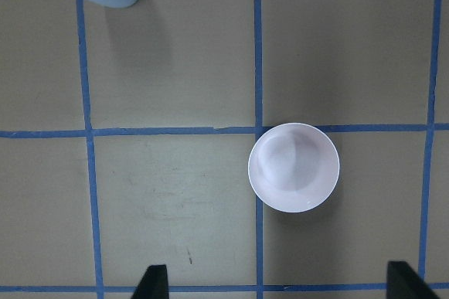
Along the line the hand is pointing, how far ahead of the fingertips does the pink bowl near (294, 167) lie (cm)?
Around 34.8 cm.
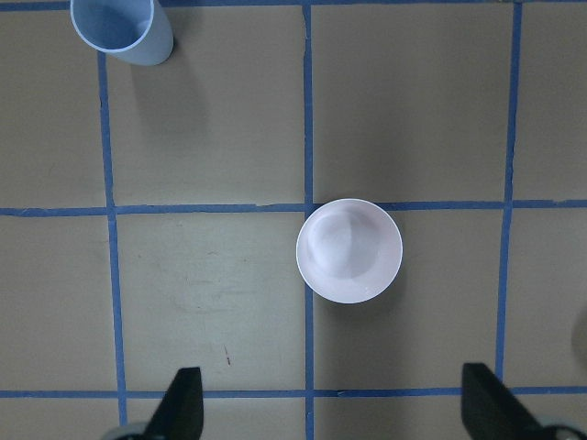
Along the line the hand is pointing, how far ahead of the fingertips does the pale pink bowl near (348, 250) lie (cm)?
Around 35.7 cm.
